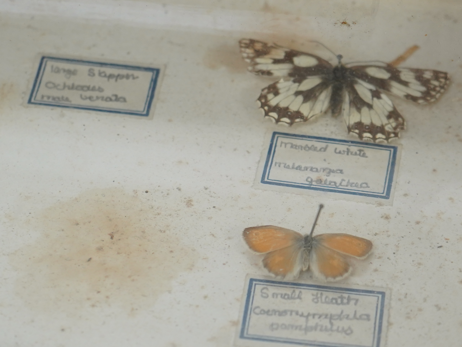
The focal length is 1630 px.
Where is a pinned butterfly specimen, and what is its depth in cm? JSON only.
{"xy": [339, 89], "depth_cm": 40.7}
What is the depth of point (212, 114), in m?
0.408
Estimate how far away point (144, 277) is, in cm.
37.6
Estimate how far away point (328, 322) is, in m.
0.366
